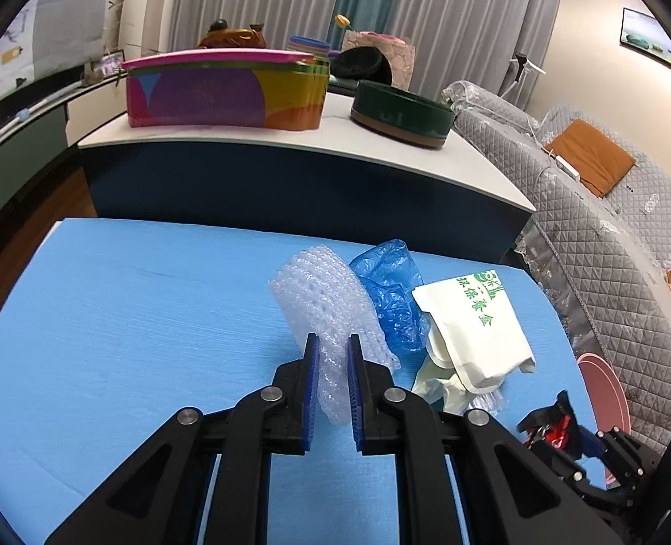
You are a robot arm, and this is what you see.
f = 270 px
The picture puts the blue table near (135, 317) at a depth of 0.185 m.
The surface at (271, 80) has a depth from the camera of 0.212 m.
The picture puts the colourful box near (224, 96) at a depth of 0.218 m.
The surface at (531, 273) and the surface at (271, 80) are 0.979 m apart.
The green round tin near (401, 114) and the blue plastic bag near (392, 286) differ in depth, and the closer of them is the blue plastic bag.
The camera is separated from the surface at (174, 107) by 0.218 m.
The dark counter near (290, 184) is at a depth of 0.261 m.
